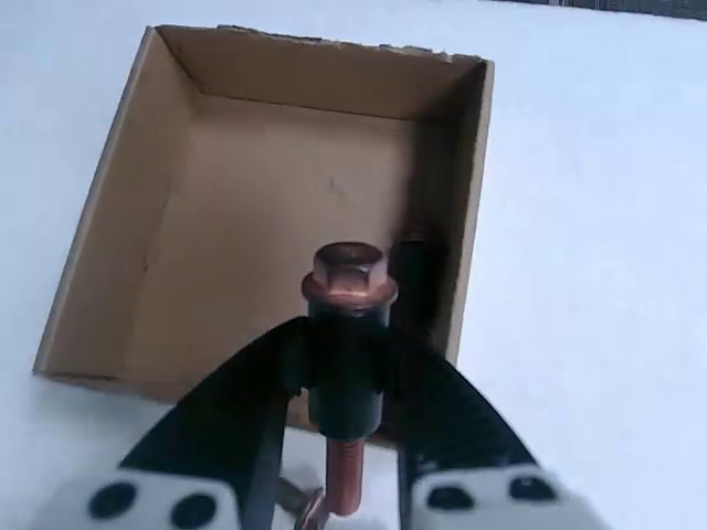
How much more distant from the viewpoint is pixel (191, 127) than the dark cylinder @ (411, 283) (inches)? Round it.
It's 2 in farther away.
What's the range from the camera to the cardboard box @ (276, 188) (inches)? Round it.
The depth is 10 in.
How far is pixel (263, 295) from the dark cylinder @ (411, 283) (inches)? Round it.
They're about 3 in apart.
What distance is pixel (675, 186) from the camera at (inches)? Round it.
Maybe 9 in.
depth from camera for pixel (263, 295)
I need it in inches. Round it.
Pixel (263, 295) sits about 9 in away.
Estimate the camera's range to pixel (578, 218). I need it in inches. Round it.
Looks like 9 in.
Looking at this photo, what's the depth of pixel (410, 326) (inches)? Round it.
Maybe 8 in.
